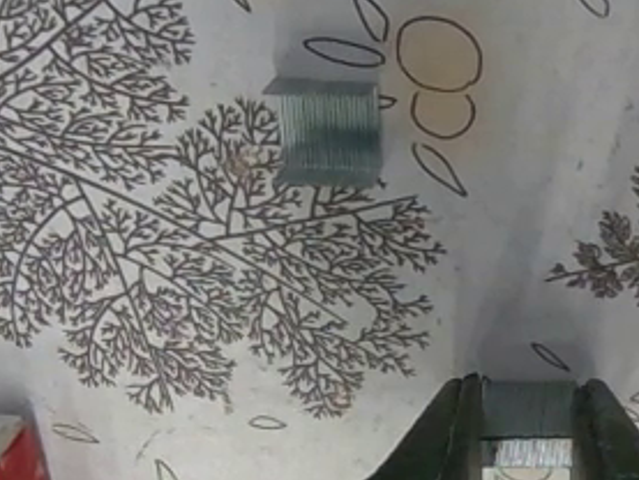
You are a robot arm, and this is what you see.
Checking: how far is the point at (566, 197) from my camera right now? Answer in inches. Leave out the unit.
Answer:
5.2
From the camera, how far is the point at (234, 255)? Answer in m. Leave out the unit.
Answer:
0.149
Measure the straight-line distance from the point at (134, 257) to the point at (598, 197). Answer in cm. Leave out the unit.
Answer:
6.8
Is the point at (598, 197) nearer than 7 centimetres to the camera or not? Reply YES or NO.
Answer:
NO
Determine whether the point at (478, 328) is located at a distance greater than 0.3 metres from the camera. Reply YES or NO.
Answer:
NO
